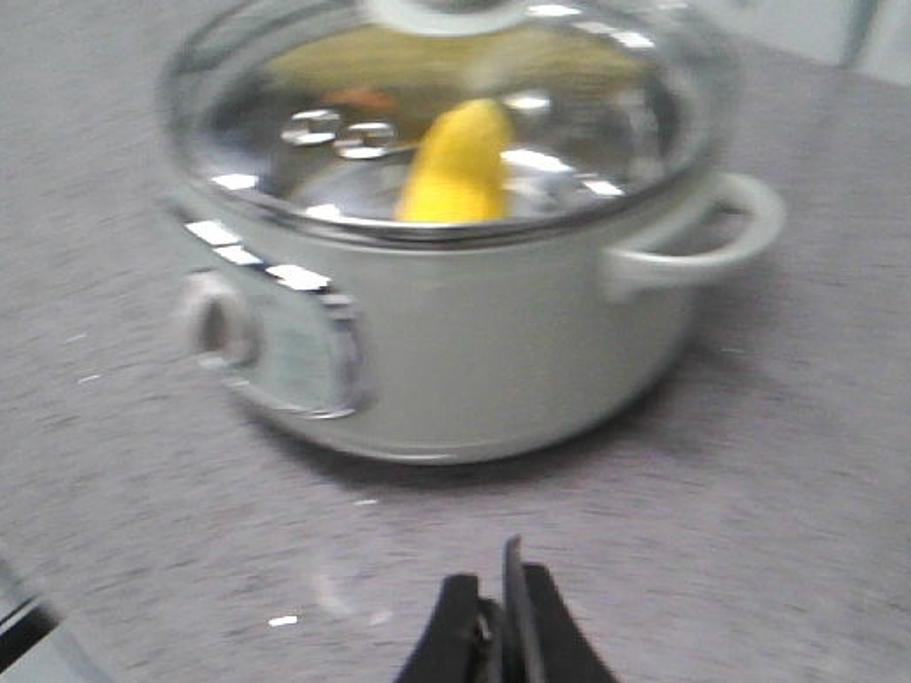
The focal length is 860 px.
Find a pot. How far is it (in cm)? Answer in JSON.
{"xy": [395, 334], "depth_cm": 31.5}
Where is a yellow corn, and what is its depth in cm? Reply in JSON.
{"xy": [455, 185], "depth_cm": 39.1}
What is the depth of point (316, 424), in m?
0.359
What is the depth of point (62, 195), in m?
0.556
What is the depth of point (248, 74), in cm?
40.1
